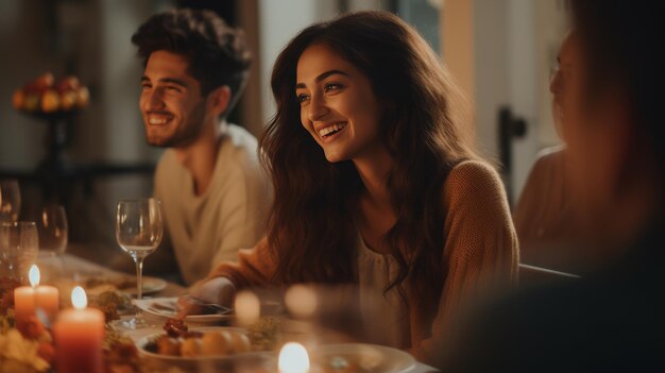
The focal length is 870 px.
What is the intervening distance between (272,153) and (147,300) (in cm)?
47

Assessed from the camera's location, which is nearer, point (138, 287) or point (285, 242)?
point (138, 287)

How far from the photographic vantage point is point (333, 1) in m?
3.79

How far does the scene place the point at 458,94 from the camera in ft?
5.92

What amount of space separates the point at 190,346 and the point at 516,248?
73 centimetres

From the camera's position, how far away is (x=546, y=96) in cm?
304

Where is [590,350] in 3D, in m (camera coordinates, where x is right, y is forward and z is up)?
(0.26, 0.88, -0.17)

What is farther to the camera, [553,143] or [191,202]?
[553,143]

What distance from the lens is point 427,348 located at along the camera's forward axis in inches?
58.9

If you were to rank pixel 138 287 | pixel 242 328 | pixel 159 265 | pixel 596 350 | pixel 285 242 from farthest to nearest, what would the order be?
pixel 159 265 → pixel 285 242 → pixel 138 287 → pixel 242 328 → pixel 596 350

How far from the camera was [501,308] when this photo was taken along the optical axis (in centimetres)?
93

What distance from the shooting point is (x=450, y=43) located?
2910 millimetres

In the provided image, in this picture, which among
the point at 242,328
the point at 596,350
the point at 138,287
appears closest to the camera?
the point at 596,350

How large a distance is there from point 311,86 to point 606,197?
98cm

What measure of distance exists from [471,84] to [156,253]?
1158 mm

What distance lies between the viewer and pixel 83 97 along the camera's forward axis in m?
4.15

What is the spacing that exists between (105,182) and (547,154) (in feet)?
11.7

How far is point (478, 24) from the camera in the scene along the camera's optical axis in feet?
9.39

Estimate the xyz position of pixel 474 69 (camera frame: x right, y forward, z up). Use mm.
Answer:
(467, 2854, 384)

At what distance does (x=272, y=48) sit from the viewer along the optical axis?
3.76 m

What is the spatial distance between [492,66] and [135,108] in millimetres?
3038

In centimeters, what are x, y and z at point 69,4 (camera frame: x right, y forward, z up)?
(-160, 527, 110)
